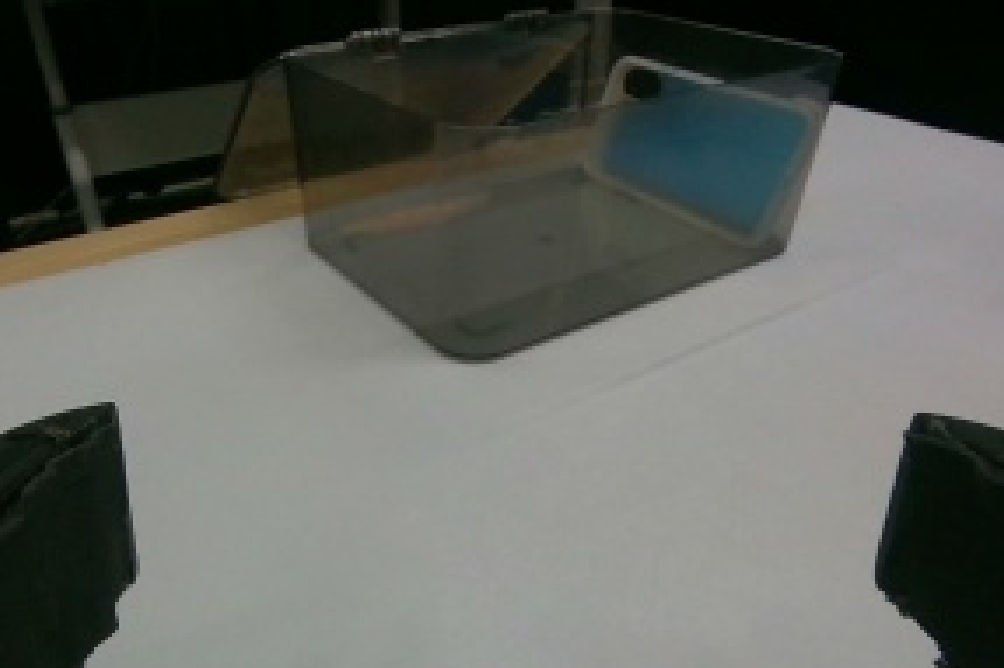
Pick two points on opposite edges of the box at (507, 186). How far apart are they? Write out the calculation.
Physical size ≈ 25.7 cm
Endpoints: (304, 210), (812, 151)
Size in pixels = √((812 - 304)² + (210 - 151)²) = 511 px
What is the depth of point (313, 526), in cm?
25.1
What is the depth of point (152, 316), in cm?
36.5
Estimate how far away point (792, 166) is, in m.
0.38
